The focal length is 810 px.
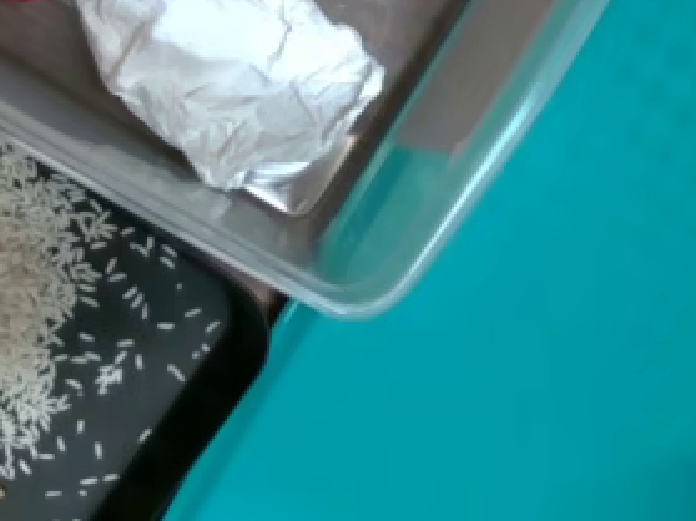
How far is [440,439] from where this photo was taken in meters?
0.350

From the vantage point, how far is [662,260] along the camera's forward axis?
357 mm

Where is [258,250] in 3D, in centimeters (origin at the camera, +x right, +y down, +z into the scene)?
(-2.5, -0.3, 22.4)

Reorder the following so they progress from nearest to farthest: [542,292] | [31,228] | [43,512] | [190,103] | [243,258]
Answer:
1. [243,258]
2. [190,103]
3. [31,228]
4. [43,512]
5. [542,292]

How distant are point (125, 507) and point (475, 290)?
0.167 m

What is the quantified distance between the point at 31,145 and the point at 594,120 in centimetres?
22.6

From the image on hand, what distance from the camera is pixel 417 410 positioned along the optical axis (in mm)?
344

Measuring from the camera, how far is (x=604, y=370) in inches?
14.23

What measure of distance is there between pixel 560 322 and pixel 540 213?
4.9 centimetres

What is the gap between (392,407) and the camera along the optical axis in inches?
13.46

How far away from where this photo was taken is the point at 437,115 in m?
0.274

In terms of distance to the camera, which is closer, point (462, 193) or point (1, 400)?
point (462, 193)

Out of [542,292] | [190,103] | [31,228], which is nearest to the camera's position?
[190,103]

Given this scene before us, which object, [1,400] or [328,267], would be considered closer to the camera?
[328,267]

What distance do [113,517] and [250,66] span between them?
18.6 centimetres

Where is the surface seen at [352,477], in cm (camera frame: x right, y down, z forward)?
(0.2, 9.3, 34.4)

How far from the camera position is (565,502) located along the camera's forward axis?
370 mm

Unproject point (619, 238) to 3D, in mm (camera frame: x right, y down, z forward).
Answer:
(115, -9, 351)

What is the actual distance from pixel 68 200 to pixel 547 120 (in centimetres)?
19.0

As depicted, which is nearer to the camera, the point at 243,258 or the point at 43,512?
the point at 243,258

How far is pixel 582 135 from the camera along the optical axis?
338 mm

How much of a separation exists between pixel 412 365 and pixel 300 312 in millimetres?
54

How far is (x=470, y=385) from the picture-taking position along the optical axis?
348mm
